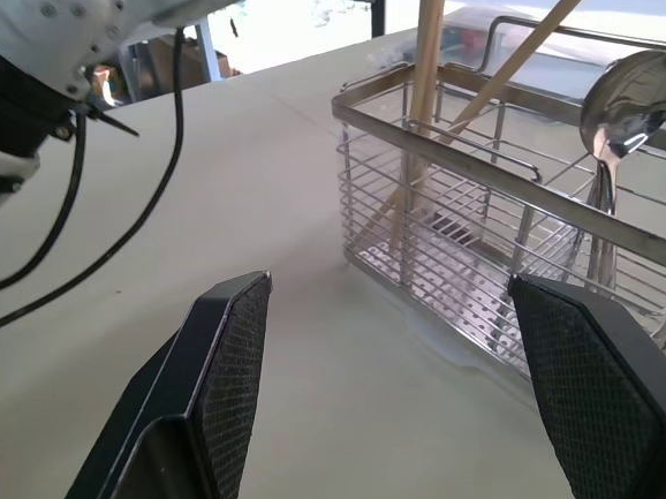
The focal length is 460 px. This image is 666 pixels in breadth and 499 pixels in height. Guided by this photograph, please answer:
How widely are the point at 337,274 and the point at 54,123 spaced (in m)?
0.221

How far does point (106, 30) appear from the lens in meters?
0.215

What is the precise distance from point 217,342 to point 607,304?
64 millimetres

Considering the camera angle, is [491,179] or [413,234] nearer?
[491,179]

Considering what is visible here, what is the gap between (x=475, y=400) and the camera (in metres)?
0.276

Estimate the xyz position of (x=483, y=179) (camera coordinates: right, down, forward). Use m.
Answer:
(0.072, -0.034, 0.219)

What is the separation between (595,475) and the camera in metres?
0.068

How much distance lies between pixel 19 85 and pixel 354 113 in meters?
0.174

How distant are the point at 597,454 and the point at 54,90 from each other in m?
0.261

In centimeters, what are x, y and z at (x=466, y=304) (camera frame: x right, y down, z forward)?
(9.4, 3.9, 32.4)

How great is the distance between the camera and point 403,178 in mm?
275

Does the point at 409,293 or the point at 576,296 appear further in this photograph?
the point at 409,293

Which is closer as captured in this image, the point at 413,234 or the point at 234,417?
the point at 234,417

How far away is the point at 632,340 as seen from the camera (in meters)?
0.068

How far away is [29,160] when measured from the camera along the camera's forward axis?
0.239 m

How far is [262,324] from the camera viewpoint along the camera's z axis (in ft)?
0.311

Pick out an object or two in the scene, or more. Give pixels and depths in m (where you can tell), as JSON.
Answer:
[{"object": "basket", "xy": [500, 210]}, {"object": "metal spoon", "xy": [626, 89], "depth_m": 0.198}]

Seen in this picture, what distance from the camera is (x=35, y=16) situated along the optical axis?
7.76 inches
